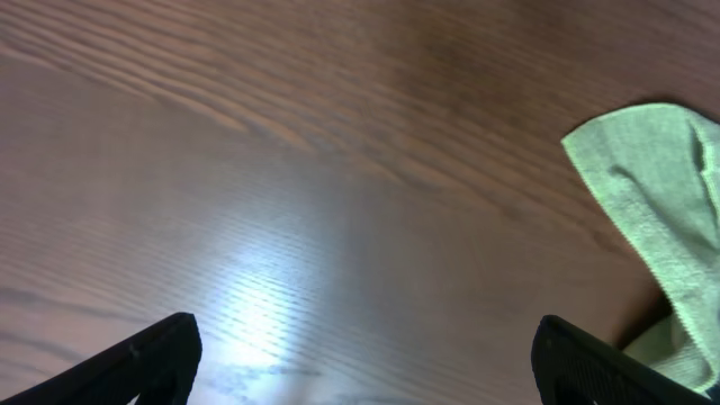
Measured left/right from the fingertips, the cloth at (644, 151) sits 9 in to the right.
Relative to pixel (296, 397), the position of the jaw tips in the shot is higher.
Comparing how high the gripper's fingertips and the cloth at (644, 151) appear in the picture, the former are lower.
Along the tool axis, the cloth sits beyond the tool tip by 9 in.
